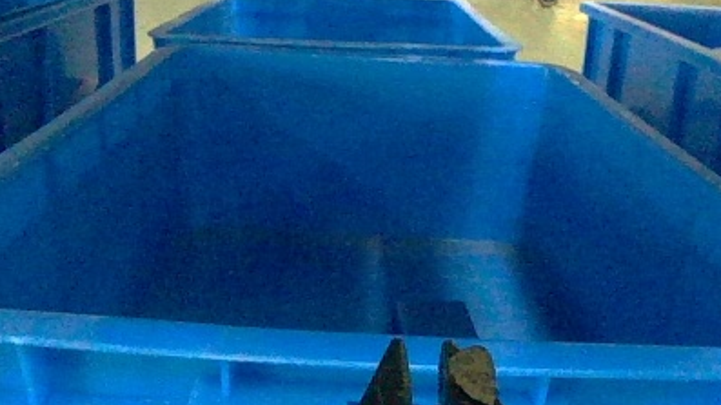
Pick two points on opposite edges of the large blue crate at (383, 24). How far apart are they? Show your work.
True size ≈ 31.7 cm
Opposite edges: (181, 17), (497, 29)
Size in the image = √((497 - 181)² + (29 - 17)²) = 316 px
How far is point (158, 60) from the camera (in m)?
0.52
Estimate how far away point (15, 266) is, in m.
0.29
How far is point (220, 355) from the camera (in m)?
0.18
